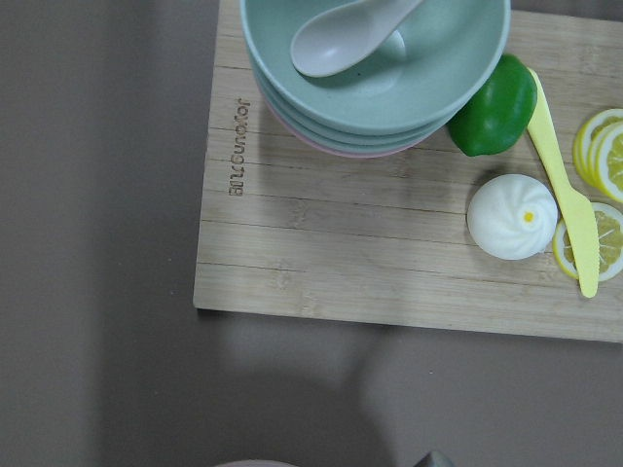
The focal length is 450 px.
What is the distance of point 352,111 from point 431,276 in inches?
5.45

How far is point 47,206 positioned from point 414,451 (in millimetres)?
335

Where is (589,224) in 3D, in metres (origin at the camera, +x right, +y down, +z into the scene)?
(0.201, -0.006, 0.327)

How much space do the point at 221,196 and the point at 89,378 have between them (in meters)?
0.172

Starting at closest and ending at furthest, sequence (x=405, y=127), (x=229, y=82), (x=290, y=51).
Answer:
(x=405, y=127) → (x=290, y=51) → (x=229, y=82)

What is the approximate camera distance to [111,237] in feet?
1.111

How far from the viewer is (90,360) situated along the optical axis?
13.39 inches

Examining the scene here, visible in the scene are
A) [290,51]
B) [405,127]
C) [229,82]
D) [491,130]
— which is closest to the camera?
[405,127]

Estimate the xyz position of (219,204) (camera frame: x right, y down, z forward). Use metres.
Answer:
(-0.067, -0.020, 0.326)

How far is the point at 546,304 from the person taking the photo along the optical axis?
334 mm

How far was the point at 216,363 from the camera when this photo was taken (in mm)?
341

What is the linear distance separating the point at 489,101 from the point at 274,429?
278 mm

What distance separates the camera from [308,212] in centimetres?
32.7

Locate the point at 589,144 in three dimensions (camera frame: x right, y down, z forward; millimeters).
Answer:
(200, -63, 325)

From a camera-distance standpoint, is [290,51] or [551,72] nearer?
[290,51]

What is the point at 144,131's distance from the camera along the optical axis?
338 millimetres

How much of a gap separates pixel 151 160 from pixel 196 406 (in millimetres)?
189

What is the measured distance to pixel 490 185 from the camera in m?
0.312

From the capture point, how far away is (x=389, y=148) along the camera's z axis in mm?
252

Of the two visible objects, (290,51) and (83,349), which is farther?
(83,349)

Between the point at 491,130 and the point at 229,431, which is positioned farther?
the point at 229,431

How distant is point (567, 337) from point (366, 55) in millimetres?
252

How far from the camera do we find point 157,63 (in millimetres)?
337
